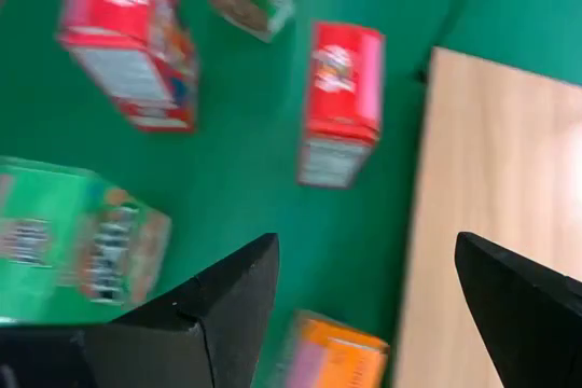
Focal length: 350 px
Q: Is the green cereal box at pixel <84, 235>'s pixel x-coordinate greater than half the image width?
A: no
Q: Which half of the photo could you skip when looking for the red box at pixel <123, 37>, left or right?
A: right
Q: If the robot grabbed at the view's centre and missed the red box at pixel <123, 37>, on which side of the red box at pixel <123, 37> did that attempt land, right or left?
A: right
